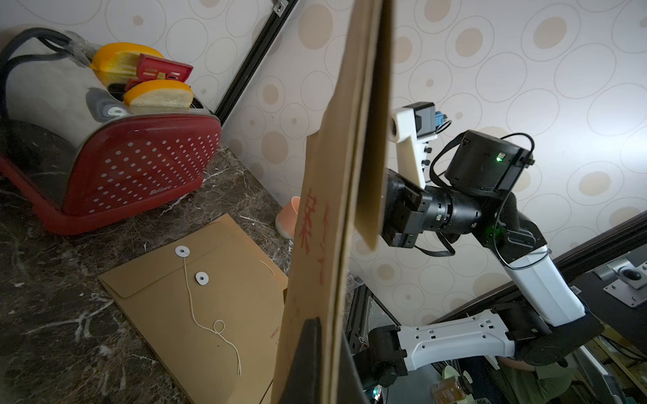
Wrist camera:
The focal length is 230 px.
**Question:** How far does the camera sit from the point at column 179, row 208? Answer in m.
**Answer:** about 0.482 meters

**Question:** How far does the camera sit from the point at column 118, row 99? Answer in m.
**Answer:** about 0.295 meters

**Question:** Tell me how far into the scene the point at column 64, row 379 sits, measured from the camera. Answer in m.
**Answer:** about 0.249 meters

